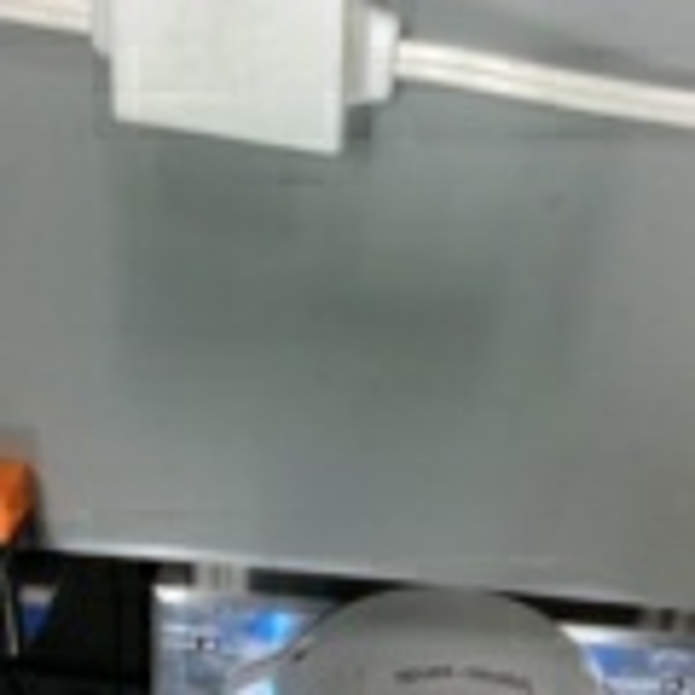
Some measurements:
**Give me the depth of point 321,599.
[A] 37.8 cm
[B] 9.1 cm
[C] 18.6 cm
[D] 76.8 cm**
A

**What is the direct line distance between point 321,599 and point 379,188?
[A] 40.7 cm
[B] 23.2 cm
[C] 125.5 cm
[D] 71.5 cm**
B

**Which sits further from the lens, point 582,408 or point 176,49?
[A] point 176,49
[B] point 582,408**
B

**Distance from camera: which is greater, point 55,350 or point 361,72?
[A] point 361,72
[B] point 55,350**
B

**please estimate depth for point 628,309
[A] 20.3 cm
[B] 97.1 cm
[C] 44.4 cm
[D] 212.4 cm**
A

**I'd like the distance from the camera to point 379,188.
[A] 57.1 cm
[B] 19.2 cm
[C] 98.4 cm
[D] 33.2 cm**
B

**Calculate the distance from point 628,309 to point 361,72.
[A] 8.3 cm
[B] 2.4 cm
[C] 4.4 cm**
A

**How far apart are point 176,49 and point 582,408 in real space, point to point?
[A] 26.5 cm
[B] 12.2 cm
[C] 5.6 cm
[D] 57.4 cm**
B

